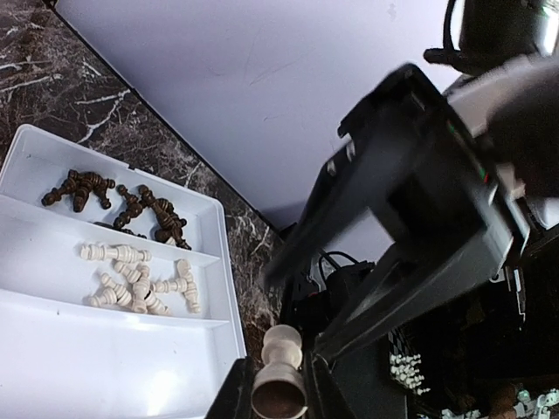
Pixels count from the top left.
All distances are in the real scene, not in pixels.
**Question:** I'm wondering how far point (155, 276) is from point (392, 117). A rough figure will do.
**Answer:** 29 cm

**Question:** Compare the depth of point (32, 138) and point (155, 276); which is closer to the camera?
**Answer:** point (32, 138)

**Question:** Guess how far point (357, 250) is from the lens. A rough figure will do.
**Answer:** 66 cm

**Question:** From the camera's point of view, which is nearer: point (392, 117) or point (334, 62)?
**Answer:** point (392, 117)

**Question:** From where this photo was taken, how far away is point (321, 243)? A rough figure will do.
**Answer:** 10 cm

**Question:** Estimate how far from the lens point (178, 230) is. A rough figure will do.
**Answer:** 34 cm

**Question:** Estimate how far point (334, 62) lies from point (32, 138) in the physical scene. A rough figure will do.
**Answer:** 43 cm

